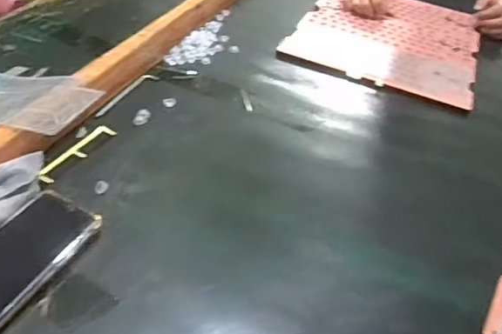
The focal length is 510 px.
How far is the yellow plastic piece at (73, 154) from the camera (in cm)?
58.7
